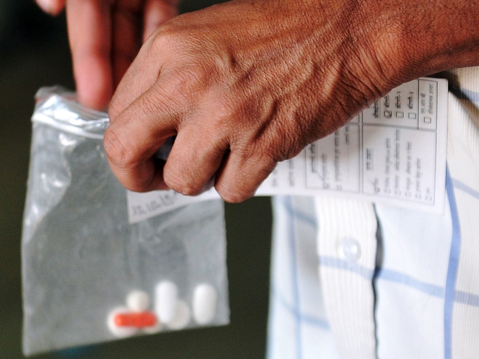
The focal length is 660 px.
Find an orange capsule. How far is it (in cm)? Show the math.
Position in the image: (135, 320)
Edge pixels: (114, 320), (156, 319)
Apparent size = √((156 − 114)² + (320 − 319)²) = 42 px
Physical size ≈ 1.9 cm
Depth = focal length × physical size / apparent size = 660 × 1.9 / 42 = 29.9 cm
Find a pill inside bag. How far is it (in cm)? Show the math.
Position in the image: (204, 303)
Edge pixels: (203, 324), (205, 283)
Apparent size = √((205 − 203)² + (324 − 283)²) = 41 px
Physical size ≈ 1.9 cm
Depth = focal length × physical size / apparent size = 660 × 1.9 / 41 = 30.6 cm
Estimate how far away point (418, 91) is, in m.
0.225
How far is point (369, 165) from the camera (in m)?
0.242
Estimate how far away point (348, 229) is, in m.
0.252
